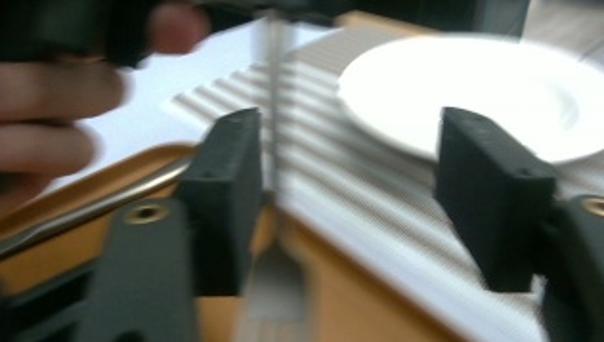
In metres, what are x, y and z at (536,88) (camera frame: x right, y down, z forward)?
(0.198, -0.069, 0.338)

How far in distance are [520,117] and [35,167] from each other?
32.4 centimetres

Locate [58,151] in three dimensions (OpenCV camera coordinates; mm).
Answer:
(-81, -7, 142)

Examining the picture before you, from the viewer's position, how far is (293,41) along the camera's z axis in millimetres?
514

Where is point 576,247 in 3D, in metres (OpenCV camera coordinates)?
(0.043, 0.012, 0.063)

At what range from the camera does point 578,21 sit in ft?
8.290

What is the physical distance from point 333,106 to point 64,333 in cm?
32.6

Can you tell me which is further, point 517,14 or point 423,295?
point 517,14

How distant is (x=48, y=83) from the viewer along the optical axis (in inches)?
5.12

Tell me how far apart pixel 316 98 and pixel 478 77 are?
0.493 ft

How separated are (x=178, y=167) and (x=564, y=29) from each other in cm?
284.9

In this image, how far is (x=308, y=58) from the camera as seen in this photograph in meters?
0.466

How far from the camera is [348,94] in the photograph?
12.57 inches

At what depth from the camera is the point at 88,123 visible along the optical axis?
380 millimetres

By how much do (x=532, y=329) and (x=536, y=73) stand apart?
239 millimetres

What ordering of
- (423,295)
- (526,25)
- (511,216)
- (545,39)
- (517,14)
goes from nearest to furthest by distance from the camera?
1. (511,216)
2. (423,295)
3. (517,14)
4. (545,39)
5. (526,25)

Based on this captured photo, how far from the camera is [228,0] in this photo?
0.116 metres

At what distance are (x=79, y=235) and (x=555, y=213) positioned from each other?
26.4 cm

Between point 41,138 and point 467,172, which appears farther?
point 41,138

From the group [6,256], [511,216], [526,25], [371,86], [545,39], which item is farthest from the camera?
[526,25]

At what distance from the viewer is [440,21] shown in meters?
1.392

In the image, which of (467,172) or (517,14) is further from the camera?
(517,14)

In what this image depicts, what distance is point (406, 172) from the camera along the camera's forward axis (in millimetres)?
290
